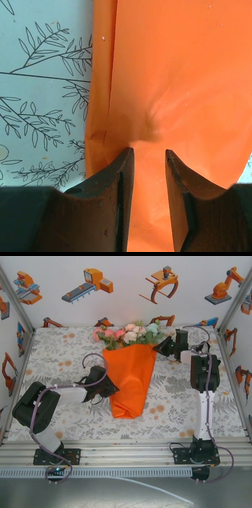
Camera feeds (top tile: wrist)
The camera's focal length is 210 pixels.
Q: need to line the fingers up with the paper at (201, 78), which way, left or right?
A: Right
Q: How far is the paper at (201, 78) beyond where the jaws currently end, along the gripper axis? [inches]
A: 2.2 inches
